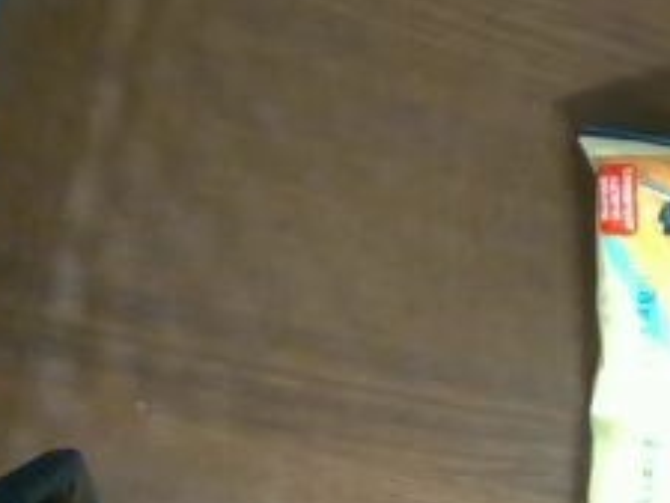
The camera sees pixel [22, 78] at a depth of 43.5cm.
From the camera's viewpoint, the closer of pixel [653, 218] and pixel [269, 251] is pixel [653, 218].
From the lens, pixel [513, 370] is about 40.9cm away.
